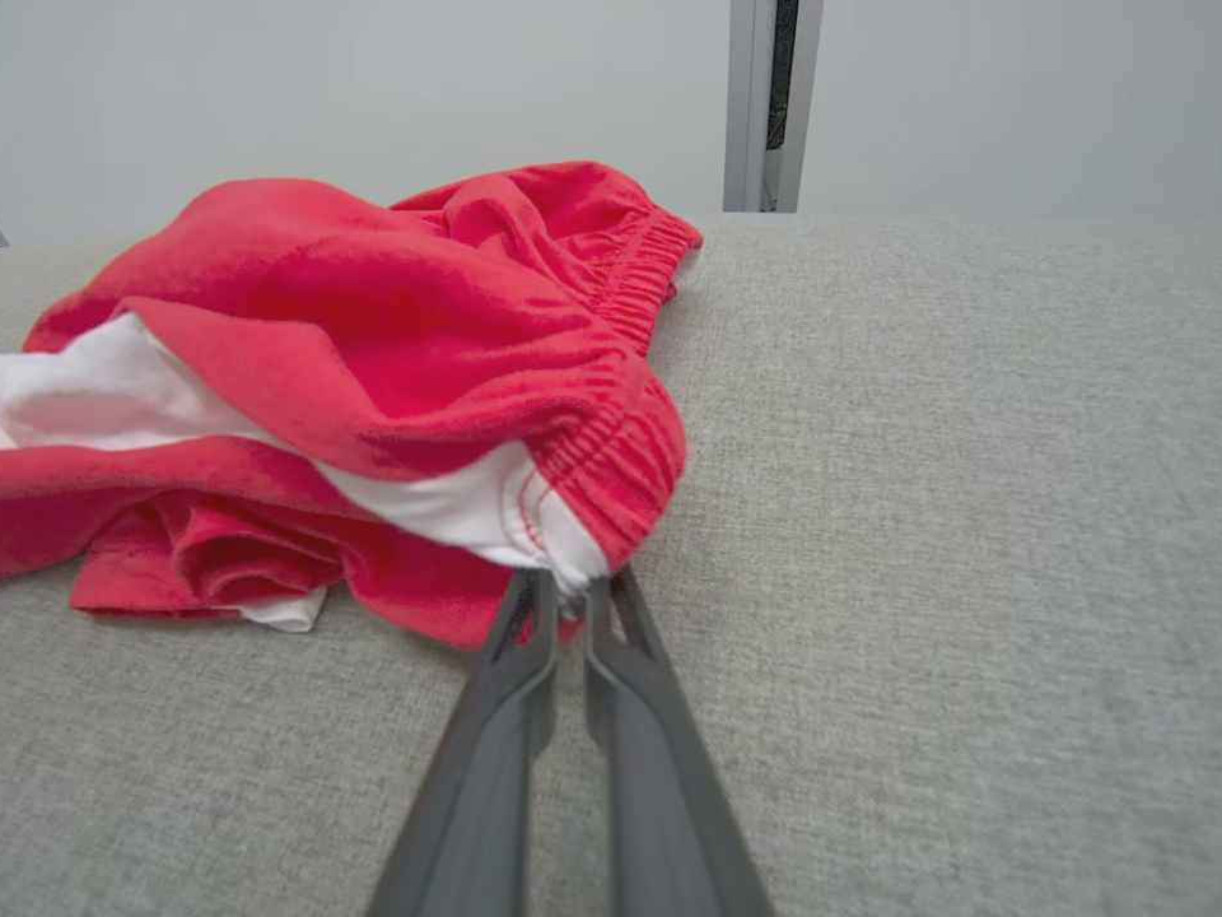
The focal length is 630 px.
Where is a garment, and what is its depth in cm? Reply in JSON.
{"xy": [378, 339], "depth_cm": 11.7}
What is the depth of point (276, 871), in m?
0.109
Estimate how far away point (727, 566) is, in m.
0.142
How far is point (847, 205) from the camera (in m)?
0.564
